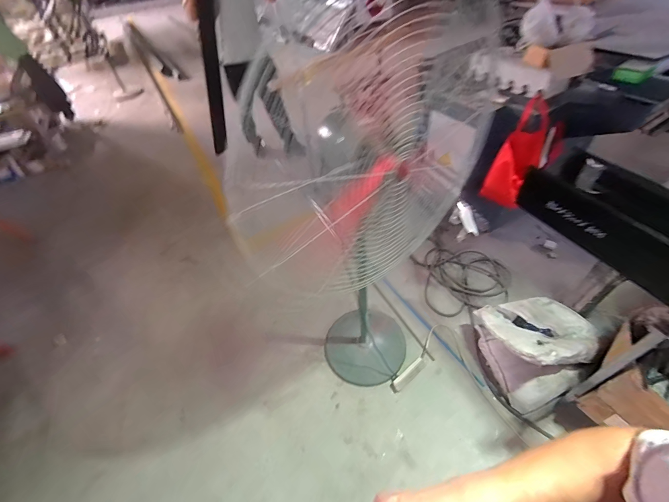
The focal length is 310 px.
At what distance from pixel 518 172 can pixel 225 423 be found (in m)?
1.92

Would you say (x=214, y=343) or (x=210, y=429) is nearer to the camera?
(x=210, y=429)

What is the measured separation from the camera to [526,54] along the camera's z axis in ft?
4.78

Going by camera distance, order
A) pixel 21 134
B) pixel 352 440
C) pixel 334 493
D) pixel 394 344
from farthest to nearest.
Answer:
pixel 21 134
pixel 394 344
pixel 352 440
pixel 334 493

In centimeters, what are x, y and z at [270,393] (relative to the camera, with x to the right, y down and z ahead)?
(-32.2, 72.2, 155.6)

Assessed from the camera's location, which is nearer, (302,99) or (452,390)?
(452,390)

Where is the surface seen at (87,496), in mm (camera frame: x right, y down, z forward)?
(-1100, 1089, 1369)

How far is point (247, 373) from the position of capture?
1602 millimetres

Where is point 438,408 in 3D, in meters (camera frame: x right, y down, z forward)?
(0.484, 0.731, 1.435)

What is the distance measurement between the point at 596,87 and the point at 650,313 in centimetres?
97.9

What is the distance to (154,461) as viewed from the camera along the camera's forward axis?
1.42m

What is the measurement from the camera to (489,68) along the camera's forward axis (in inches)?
60.24

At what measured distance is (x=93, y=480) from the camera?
140.7cm

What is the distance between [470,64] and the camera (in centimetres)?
157.9

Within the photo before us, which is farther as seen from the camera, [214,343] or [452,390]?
[214,343]

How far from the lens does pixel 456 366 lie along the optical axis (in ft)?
5.13

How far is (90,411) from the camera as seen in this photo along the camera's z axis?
1609 millimetres

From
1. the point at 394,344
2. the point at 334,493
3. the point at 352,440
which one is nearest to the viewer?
the point at 334,493

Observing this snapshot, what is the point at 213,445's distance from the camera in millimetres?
1428

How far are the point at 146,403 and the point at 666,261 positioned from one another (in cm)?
207.3

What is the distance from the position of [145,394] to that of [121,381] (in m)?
0.19

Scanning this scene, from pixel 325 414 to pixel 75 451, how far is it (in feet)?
4.07

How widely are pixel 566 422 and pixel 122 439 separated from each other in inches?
79.96
